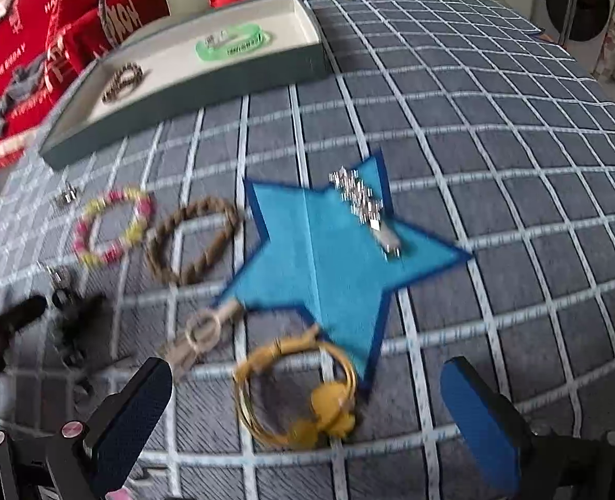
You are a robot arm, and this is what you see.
Find the depth of the point at (113, 47). Report lengths in cm.

62.3 cm.

In this picture, how far from the camera is the point at (278, 366) (cm)?

13.6 cm.

Give me the depth of the point at (102, 70). Report lengths in cm.

33.8 cm.

The point at (426, 402) and the point at (508, 47): which of them is farther from the lens?

The point at (508, 47).

Please compute the straight-line distance between the point at (102, 70) and the point at (508, 47). Report lengths in cm.

52.7 cm.

I'm trying to figure out if the point at (173, 83) or the point at (449, 327) is closer to the camera. Which?

The point at (449, 327).

